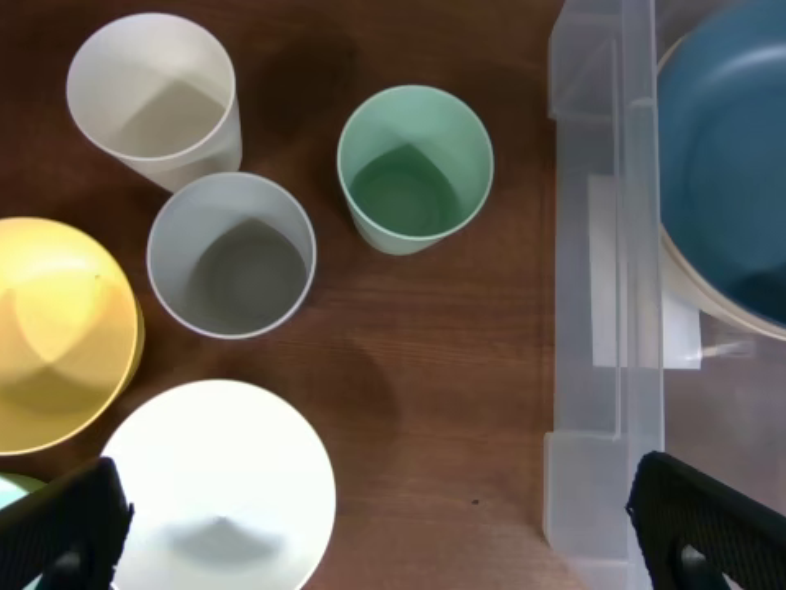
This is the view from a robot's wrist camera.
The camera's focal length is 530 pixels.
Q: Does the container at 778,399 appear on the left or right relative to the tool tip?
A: right
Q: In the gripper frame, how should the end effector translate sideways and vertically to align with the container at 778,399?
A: right 254mm and down 136mm
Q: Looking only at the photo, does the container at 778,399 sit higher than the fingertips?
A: yes
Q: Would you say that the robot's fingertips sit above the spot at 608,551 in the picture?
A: yes
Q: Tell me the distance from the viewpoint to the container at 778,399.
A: 339mm
